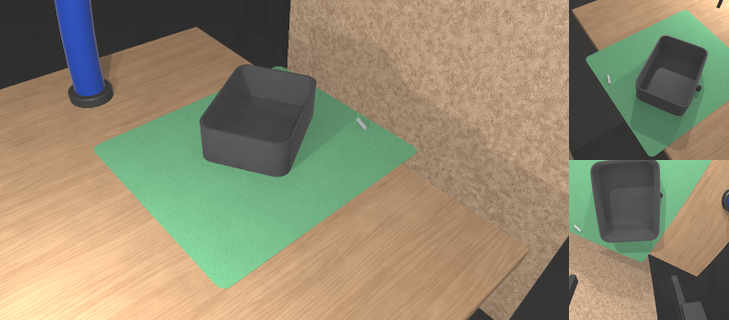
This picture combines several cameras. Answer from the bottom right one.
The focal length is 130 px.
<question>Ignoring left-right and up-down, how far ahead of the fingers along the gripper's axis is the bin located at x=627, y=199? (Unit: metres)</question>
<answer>0.331 metres.</answer>
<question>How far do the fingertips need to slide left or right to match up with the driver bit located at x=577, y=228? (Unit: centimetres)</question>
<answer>Left: 19.0 centimetres.</answer>
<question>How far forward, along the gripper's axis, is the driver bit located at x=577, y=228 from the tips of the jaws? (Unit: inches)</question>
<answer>12.9 inches.</answer>
